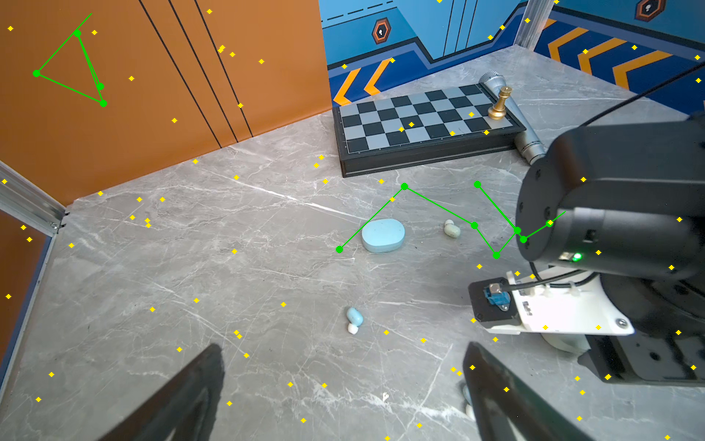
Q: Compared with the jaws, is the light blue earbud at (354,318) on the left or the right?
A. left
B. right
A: B
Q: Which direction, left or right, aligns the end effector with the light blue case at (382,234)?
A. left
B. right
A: B
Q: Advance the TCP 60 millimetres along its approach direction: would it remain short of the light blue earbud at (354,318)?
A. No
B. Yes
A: B
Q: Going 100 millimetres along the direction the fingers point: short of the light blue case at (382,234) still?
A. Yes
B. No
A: A
